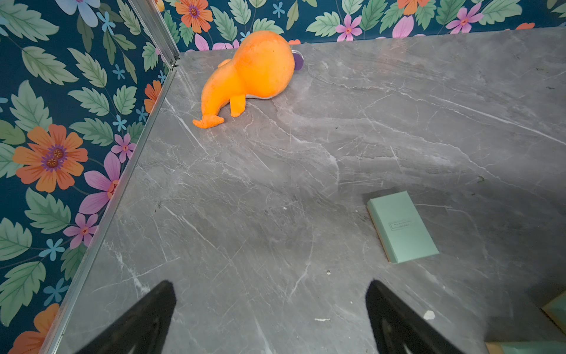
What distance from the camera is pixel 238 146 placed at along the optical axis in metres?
0.376

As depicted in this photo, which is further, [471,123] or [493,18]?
[493,18]

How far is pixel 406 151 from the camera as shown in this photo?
330 mm

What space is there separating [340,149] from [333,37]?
30.3 cm

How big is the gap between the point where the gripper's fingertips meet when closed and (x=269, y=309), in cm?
19.6

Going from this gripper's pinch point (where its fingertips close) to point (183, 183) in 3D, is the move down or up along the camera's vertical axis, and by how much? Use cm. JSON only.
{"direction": "up", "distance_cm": 4.1}

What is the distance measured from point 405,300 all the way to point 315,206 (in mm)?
153

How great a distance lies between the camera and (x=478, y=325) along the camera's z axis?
0.742 feet

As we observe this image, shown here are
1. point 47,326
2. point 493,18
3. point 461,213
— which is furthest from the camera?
point 493,18

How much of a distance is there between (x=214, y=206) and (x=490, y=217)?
0.401 meters

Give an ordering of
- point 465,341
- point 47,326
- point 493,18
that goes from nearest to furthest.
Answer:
point 465,341, point 47,326, point 493,18

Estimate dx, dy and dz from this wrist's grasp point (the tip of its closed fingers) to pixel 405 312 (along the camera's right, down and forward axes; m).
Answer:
(0.051, -0.002, -0.019)

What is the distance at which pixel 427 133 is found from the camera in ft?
1.116

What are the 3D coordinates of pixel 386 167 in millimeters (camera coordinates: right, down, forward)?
(183, -16, 323)

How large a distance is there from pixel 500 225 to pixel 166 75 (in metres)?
0.692

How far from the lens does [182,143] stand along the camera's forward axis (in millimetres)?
396

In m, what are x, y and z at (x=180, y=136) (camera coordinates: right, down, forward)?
(-0.190, -0.079, 0.406)

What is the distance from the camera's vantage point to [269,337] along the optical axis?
245 mm

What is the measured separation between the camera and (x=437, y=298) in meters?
0.242

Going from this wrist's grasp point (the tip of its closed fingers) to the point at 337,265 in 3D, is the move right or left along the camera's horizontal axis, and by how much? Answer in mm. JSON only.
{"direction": "right", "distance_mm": 86}

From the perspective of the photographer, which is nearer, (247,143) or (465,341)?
(465,341)

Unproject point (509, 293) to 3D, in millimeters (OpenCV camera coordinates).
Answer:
(279, 128, 235)

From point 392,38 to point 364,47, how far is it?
0.070m

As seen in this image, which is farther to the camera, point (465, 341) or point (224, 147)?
point (224, 147)

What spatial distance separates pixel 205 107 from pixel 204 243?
241mm

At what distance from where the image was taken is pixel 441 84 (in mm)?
382

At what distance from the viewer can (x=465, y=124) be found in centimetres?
33.9
